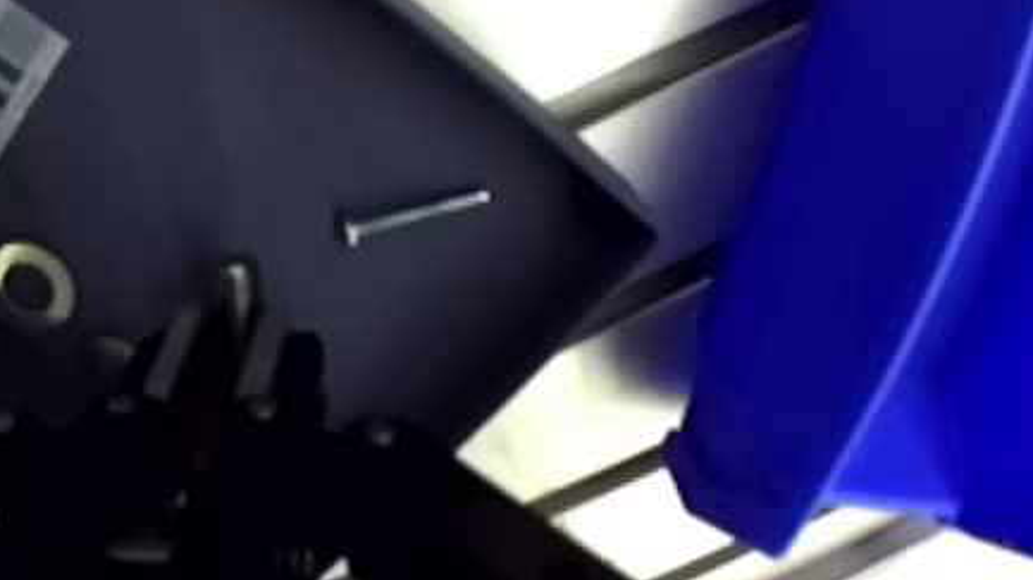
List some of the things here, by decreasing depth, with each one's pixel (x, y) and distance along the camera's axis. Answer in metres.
1. silver metal bolt: [356, 232], 0.194 m
2. silver metal bolt: [239, 292], 0.179 m

